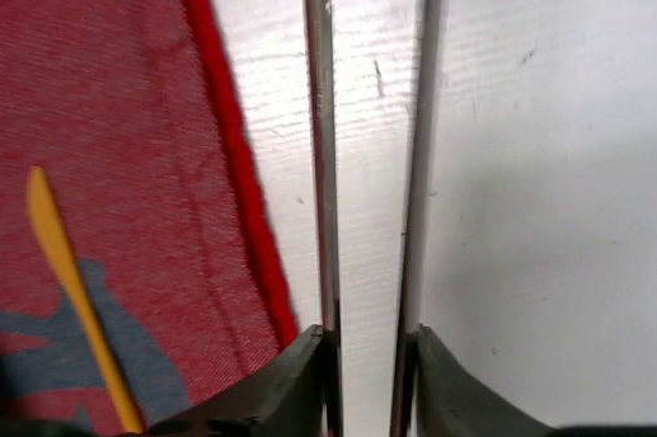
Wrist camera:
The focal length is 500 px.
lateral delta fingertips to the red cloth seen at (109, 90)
4.7 in to the left
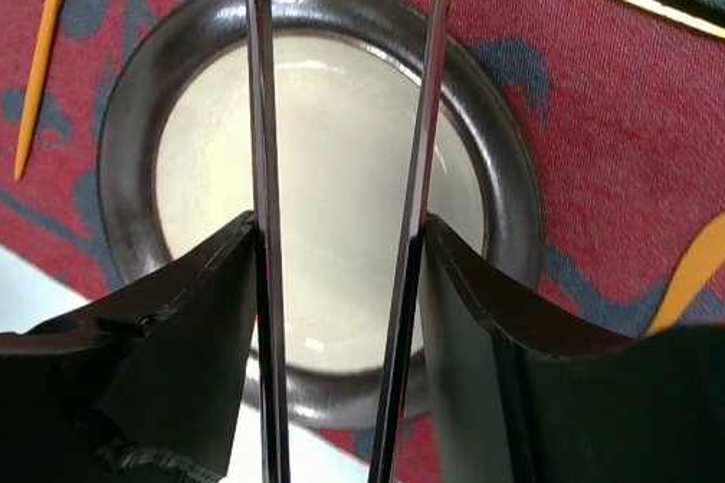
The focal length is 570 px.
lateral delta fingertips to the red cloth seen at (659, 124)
5.0 in to the right
